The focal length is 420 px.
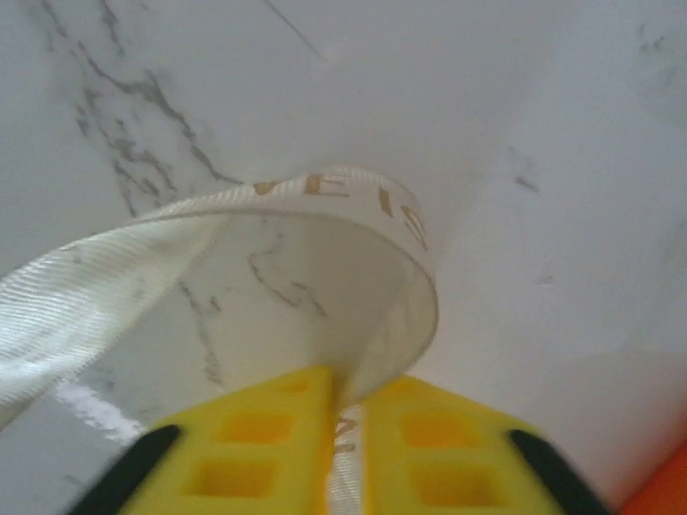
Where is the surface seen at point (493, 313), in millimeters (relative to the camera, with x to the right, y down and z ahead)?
(35, 13, 97)

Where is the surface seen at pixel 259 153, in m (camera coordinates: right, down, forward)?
(-0.014, -0.017, 0.071)

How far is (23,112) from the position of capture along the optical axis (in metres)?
0.060

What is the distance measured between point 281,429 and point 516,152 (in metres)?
0.069

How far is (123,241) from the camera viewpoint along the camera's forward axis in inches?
2.73

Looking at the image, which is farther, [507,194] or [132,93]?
[507,194]

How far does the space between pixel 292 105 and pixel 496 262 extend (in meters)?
0.055

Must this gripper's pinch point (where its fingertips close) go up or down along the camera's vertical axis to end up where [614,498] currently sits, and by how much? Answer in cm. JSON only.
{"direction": "down", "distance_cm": 5.2}

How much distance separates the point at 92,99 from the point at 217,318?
0.136 ft

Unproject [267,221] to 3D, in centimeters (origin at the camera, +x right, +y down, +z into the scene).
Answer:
(-1.3, -0.6, 7.6)

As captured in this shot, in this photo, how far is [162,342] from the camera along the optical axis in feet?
0.256

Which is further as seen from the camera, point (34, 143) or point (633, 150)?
point (633, 150)

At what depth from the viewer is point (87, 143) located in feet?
0.209

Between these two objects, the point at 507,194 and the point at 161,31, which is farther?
the point at 507,194

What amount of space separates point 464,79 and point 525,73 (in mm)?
13

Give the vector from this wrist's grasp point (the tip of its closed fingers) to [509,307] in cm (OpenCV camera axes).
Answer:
(3.8, -1.8, 0.3)

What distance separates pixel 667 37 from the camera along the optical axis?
8.4cm

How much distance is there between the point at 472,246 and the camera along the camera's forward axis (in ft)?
0.293

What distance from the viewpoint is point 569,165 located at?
8.9cm

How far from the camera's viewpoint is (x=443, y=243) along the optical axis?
87mm

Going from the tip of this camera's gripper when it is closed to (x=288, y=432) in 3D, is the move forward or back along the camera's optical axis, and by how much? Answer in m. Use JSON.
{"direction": "back", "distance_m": 0.030}

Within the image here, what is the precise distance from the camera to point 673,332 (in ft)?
0.385

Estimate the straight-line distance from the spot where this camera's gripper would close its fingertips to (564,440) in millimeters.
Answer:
73

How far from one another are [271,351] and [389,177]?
0.042 m
